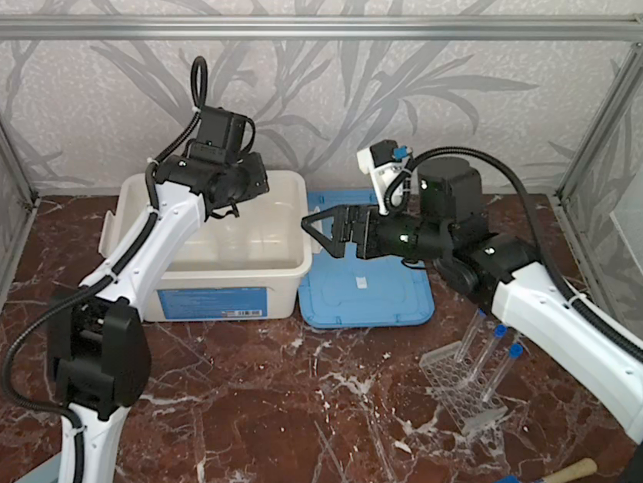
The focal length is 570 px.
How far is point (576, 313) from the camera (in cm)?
52.2
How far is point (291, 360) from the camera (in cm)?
98.5
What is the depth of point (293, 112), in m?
1.127
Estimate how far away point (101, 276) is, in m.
0.579
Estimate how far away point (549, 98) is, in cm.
111.0
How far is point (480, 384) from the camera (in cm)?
93.2
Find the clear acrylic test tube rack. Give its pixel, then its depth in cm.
(453, 372), 94.4 cm
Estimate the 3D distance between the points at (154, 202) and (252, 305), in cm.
38.0
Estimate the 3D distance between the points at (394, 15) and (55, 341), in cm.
76.6
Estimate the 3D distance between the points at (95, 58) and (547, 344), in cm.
87.7
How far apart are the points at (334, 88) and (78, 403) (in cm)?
74.7
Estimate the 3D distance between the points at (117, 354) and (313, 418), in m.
0.454
